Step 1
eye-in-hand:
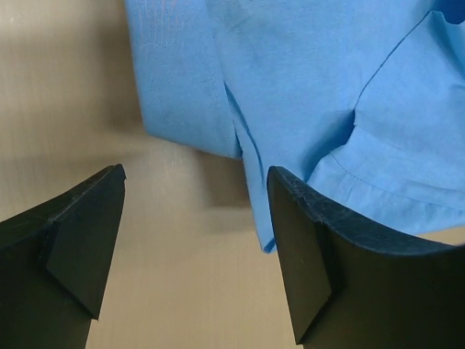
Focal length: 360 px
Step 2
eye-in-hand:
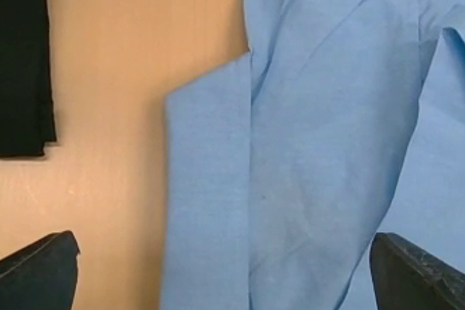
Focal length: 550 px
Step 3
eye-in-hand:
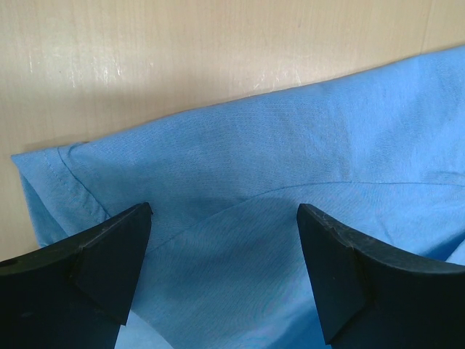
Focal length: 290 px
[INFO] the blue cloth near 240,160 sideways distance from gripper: 0.9cm to the right.
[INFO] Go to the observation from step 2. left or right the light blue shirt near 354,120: Right.
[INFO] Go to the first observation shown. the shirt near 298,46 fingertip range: 9.7cm.
